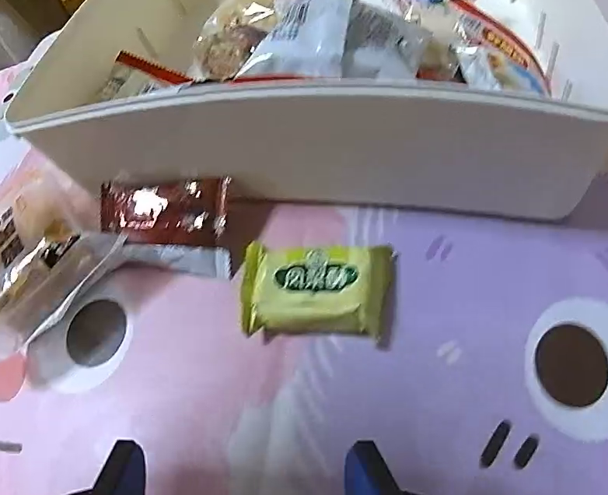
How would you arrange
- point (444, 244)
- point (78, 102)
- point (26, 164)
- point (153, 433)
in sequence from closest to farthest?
point (153, 433)
point (444, 244)
point (78, 102)
point (26, 164)

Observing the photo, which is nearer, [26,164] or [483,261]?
[483,261]

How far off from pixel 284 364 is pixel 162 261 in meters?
0.09

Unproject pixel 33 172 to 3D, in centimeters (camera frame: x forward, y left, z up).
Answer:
(32.7, 20.7, 6.6)

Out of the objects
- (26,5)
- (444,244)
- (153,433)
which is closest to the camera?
(153,433)

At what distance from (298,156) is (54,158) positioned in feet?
0.45

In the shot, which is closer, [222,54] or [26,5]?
[222,54]

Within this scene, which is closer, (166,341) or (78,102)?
(166,341)

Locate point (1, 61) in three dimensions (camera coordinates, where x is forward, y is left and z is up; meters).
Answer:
(1.250, 0.948, 0.658)

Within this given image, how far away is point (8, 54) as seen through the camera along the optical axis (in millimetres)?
1225

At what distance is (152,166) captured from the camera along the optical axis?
0.783 ft

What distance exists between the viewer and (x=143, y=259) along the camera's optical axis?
0.25m

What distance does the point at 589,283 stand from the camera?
0.20m

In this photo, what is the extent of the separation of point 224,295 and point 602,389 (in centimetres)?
19.0

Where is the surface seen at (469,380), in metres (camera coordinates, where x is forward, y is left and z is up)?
(0.193, -0.073, -0.055)

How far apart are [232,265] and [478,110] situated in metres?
0.14

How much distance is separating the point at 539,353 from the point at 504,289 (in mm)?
35

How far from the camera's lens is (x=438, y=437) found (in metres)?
0.18

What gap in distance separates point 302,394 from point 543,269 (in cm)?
13.1

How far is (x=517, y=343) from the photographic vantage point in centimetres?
19.7

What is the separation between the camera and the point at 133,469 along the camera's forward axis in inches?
3.98

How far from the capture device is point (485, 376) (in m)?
0.19

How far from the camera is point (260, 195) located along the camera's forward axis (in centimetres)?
25.4
